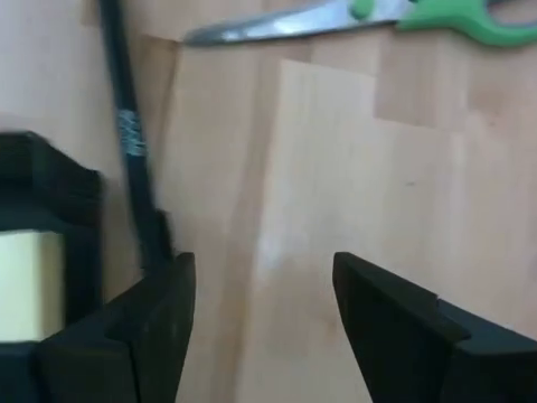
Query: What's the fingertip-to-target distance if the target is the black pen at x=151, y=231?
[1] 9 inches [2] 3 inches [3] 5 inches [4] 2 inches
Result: [4]
